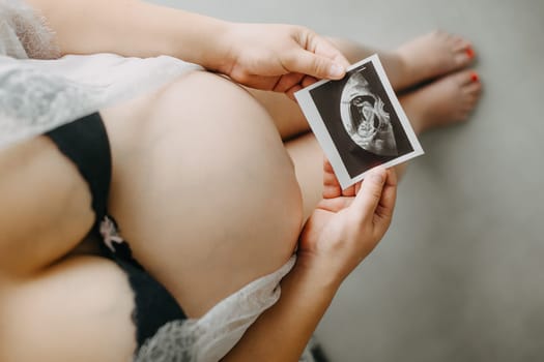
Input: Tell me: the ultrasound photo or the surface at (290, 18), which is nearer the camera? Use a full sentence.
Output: Of the ultrasound photo and the surface at (290, 18), nearest the camera position is the ultrasound photo.
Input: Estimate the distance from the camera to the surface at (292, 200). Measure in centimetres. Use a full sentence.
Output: From where the picture was taken, the surface at (292, 200) is about 63.2 cm away.
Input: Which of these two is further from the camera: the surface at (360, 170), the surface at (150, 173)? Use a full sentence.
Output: Of the surface at (360, 170) and the surface at (150, 173), the one sitting further away is the surface at (360, 170).
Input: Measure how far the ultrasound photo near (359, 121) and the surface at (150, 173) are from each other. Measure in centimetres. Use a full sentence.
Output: In the real scene, the ultrasound photo near (359, 121) and the surface at (150, 173) are separated by 22.0 cm, point to point.
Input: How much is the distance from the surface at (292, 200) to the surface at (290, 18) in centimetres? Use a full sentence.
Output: A straight line from the surface at (292, 200) to the surface at (290, 18) would be 41.2 cm long.
